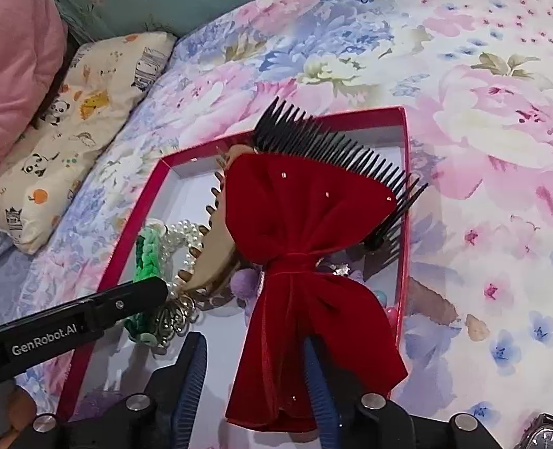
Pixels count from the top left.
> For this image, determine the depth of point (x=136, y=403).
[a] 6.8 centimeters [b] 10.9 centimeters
[a] 6.8 centimeters
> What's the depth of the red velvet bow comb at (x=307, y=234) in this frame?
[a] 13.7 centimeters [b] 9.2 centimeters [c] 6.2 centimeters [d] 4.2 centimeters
[a] 13.7 centimeters
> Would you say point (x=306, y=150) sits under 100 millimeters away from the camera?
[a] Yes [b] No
[b] No
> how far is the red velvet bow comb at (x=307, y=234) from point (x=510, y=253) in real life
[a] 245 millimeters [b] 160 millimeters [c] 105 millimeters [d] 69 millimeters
[c] 105 millimeters
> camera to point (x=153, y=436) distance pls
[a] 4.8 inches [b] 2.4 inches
[b] 2.4 inches
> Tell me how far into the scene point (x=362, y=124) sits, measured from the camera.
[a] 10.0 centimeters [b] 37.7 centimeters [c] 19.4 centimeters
[c] 19.4 centimeters
